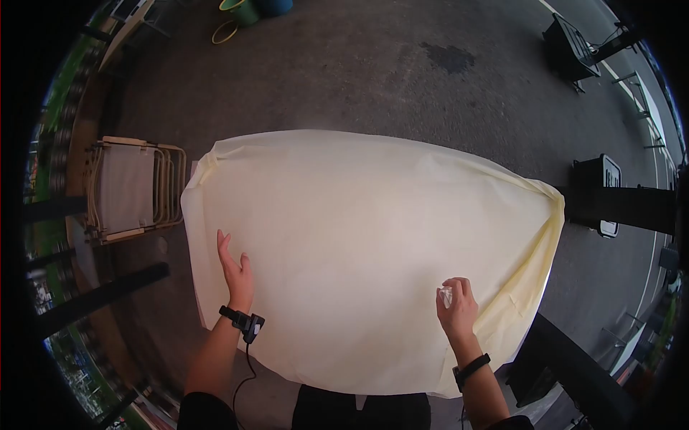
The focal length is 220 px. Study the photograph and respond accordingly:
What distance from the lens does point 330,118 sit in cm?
103.8

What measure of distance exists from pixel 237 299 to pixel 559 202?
2.855ft

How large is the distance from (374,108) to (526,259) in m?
0.957

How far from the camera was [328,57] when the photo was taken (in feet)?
3.238

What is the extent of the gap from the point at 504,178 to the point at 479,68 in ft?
3.400

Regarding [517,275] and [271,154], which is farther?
[517,275]

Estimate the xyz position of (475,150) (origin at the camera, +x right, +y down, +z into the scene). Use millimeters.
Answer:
(622, -368, 1012)

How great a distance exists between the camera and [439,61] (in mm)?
972

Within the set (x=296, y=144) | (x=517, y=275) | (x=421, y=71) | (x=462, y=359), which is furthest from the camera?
(x=421, y=71)

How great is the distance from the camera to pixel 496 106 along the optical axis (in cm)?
98.6

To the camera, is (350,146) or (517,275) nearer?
(350,146)

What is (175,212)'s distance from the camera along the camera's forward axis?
1104 millimetres

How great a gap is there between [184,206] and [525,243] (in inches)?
40.71

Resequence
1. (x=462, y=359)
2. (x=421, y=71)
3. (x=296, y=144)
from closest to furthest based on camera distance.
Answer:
(x=462, y=359)
(x=296, y=144)
(x=421, y=71)

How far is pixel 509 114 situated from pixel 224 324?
1.567m

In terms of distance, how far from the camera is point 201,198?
52.8 cm

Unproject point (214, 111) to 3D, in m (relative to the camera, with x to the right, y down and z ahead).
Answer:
(-0.924, -0.695, 1.064)

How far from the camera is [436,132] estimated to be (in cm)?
102.0

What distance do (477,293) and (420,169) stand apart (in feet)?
1.226

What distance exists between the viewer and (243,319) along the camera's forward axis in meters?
0.363

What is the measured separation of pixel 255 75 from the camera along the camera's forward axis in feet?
3.404

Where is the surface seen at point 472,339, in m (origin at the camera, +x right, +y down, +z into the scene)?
(0.234, 0.246, 0.360)
